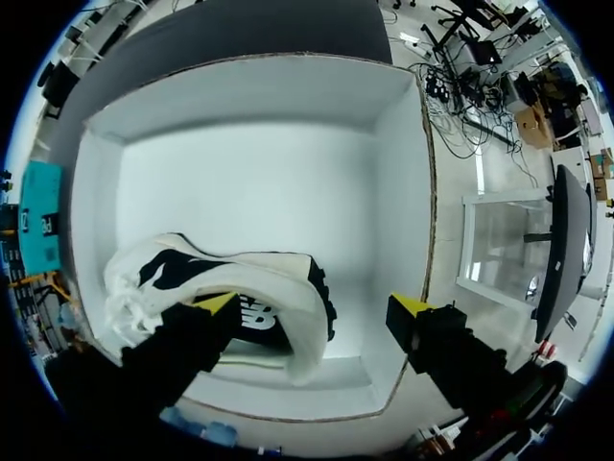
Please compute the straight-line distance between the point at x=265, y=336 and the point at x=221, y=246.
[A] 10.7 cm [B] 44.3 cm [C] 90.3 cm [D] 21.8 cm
A

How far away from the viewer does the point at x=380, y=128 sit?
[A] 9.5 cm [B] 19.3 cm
B

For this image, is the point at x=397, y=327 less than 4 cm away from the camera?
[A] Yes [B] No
B

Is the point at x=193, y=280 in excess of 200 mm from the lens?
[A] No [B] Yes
A

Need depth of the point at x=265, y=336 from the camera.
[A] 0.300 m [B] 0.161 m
B

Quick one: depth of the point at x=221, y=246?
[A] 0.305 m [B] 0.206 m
B

